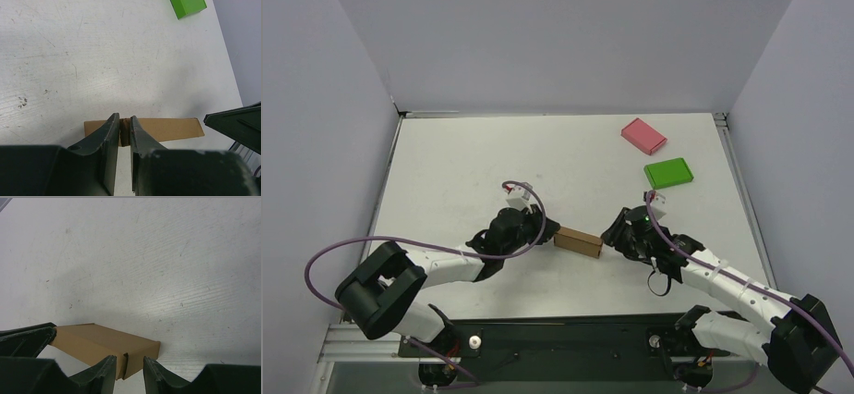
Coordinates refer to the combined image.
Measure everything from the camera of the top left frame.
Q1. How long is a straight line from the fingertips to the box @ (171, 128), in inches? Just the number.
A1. 2.6

